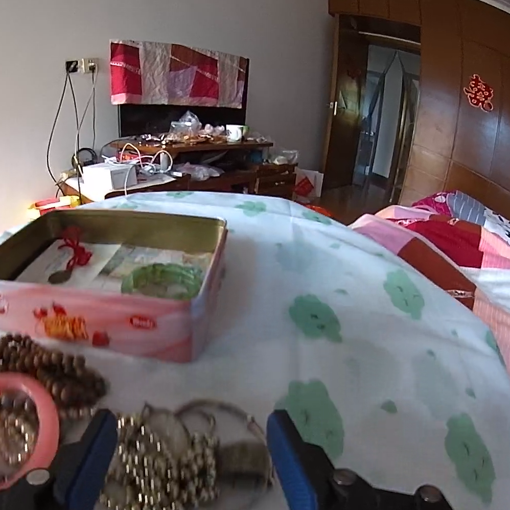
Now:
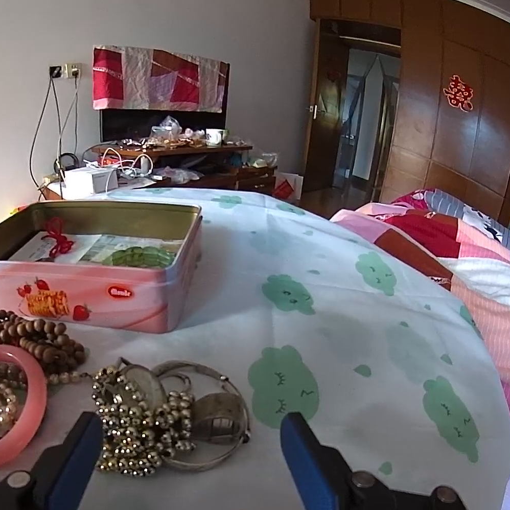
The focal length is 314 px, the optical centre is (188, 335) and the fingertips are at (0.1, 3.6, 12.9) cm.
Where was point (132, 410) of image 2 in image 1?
[156, 461]
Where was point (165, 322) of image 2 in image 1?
[189, 352]
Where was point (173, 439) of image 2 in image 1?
[197, 488]
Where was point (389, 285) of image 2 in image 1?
[416, 307]
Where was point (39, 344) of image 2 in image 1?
[57, 379]
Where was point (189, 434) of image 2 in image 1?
[213, 482]
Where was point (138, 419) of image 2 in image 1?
[162, 469]
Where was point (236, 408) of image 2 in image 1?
[263, 457]
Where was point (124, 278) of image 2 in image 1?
[147, 308]
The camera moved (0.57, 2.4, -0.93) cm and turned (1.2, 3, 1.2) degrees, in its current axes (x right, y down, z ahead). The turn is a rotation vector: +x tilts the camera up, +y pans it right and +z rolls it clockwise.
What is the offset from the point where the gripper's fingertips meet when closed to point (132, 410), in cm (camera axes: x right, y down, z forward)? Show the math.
In image 1: (156, 461)
Lens distortion: too large to triangulate
Depth by eye ≈ 13.2 cm
Right of the camera ≈ -2.4 cm
Down from the camera ≈ 3.3 cm
Offset = (right, down, depth) − fingertips = (-2.4, 3.3, 13.2) − (0.1, 3.6, 12.9) = (-2.5, -0.3, 0.3) cm
Between the fingers? maybe
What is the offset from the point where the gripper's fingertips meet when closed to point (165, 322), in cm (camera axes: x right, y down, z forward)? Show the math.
In image 1: (189, 352)
Lens distortion: small
Corrected for the turn = (189, 352) rotated by (-1.2, -3, -1.2) degrees = (173, 359)
Shift in y = 359 − 322 = 37 px
Pixels from centre = 359 − 335 = 24 px
Depth = (focal length × move down − pixels from centre × move ahead) / shift = (314 × 2.4 − 24 × (-0.93)) / 37 = (753.6 − (-22.32)) / 37 = 775.92 / 37 = 21.0 cm
Right of the camera = (x − centre x) × depth / focal length = (165 − 188) × 21.0 / 314 = -1.5 cm
Down from the camera = (y − centre y) × depth / focal length = (322 − 335) × 21.0 / 314 = -0.9 cm
Offset = (right, down, depth) − fingertips = (-1.5, -0.9, 21.0) − (0.1, 3.6, 12.9) = (-1.6, -4.5, 8.1) cm
Between the fingers? no
